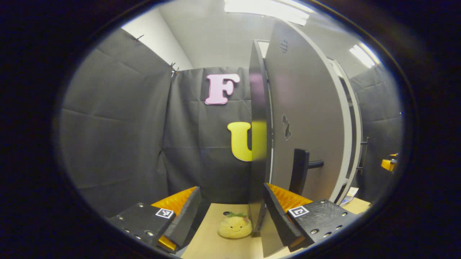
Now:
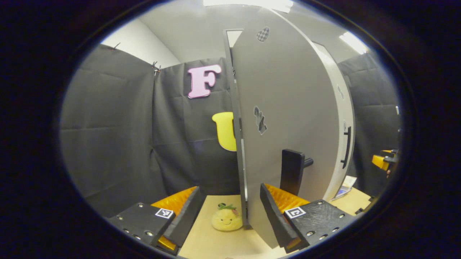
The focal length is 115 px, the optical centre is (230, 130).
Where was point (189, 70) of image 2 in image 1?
[208, 76]
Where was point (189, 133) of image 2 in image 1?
[202, 139]
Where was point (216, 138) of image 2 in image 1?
[230, 147]
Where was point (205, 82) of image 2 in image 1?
[223, 90]
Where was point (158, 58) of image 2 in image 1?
[175, 60]
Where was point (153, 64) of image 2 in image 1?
[171, 64]
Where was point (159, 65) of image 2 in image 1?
[177, 67]
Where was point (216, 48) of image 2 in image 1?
[235, 58]
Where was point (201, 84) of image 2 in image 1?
[219, 91]
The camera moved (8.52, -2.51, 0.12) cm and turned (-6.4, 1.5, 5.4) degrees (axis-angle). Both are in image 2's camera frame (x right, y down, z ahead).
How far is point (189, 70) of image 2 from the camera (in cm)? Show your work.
In image 1: (208, 76)
Lens distortion: too large to triangulate
Depth by eye ≈ 83.4 cm
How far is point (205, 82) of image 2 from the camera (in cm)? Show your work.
In image 1: (223, 90)
Lens distortion: too large to triangulate
Depth by eye ≈ 84.5 cm
